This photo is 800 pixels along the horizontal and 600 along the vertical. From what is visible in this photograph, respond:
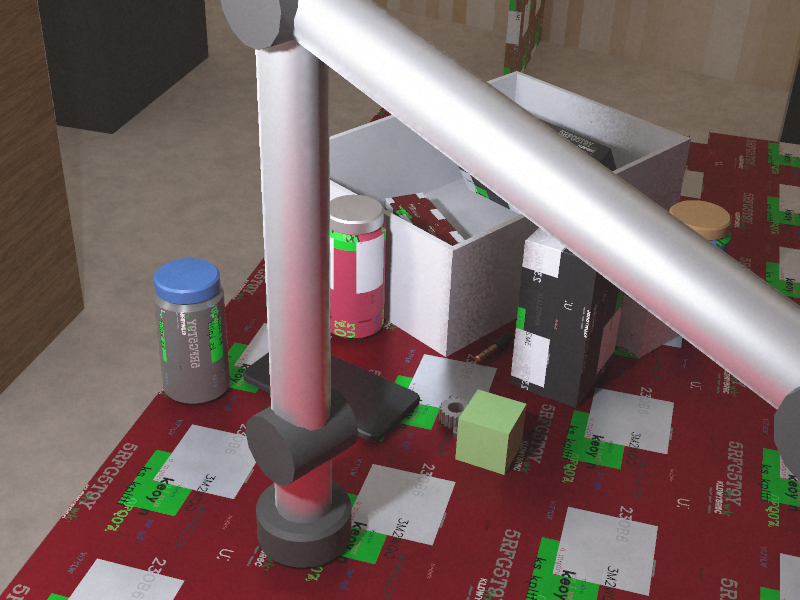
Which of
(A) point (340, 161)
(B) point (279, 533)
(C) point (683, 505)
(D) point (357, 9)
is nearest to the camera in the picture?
(D) point (357, 9)

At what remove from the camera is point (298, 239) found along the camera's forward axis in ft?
2.262

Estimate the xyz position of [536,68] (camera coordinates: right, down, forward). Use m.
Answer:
(0.487, -0.826, 3.905)

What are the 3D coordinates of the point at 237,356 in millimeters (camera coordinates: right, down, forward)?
(-157, 55, 1057)

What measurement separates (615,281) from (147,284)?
223.5cm

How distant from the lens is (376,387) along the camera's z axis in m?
1.009

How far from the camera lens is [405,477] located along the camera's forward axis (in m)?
0.921

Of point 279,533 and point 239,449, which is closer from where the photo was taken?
point 279,533

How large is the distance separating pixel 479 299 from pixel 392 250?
0.097 meters

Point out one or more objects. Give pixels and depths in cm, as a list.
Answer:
- cube [490, 431]: 90.9 cm
- jar [357, 266]: 103.3 cm

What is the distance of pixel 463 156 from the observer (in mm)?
554

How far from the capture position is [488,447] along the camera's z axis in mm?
919

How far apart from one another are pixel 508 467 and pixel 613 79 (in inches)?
122.65

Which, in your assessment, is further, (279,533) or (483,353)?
(483,353)

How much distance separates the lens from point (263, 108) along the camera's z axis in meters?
0.649

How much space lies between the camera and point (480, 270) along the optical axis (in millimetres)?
1045

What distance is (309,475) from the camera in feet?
2.621

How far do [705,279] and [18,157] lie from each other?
192.9cm
